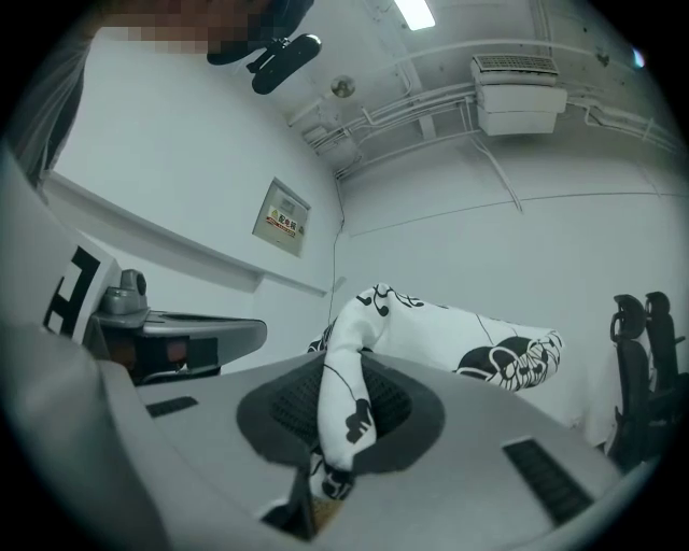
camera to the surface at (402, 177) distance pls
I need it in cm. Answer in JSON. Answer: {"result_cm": 157.8}
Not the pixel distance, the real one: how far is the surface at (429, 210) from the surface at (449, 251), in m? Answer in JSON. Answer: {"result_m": 0.441}
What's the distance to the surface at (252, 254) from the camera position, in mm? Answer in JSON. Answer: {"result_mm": 1051}
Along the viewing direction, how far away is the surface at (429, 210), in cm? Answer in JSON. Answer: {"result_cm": 131.3}
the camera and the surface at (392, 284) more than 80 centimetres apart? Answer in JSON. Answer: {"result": true}
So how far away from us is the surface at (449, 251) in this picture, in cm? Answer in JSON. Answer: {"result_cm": 113.1}
